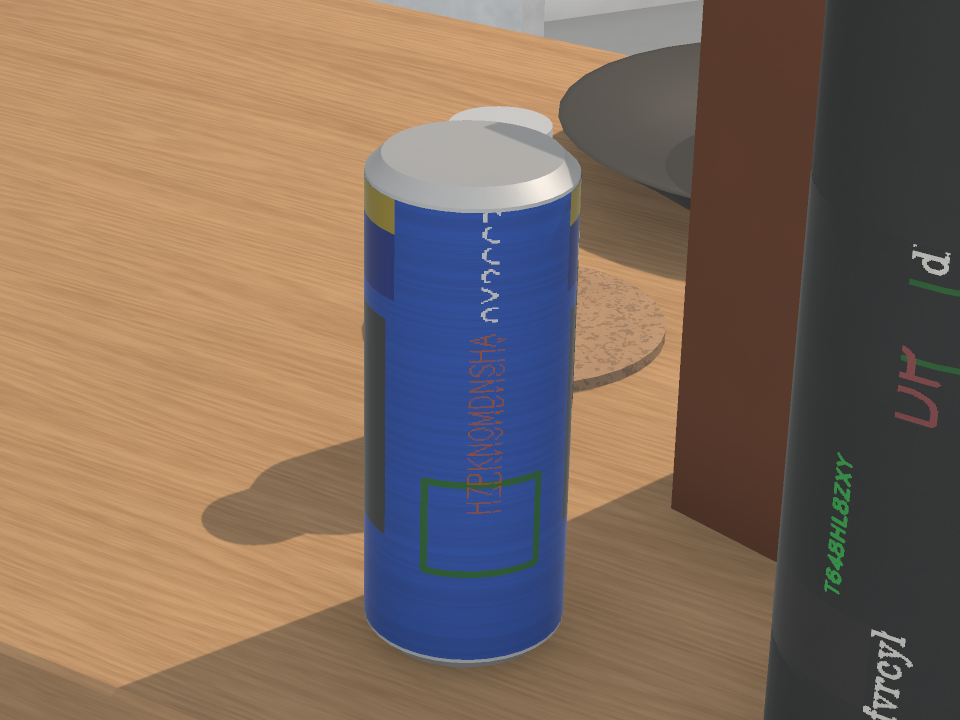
Query: In this picture, how far from the camera is the can seen at (468, 388)? Tell me briefly.
Result: Looks like 582 mm.
Query: Depth reading at pixel (902, 547)? Tell me briefly.
Result: Roughly 512 mm.
Query: Pixel (663, 399) — depth? Answer in a sentence.
Result: The camera is 763 mm from pixel (663, 399).
Query: Which is further off, pixel (350, 418) or pixel (465, 433)? Answer in a sentence.
Result: Pixel (350, 418) is the farther one.
Query: distance from camera to pixel (426, 577)? Tell me briefly.
Result: About 608 mm.
Query: What's the z-distance of pixel (547, 208) from the camera? Tell me briefly.
Result: 569 mm from the camera.
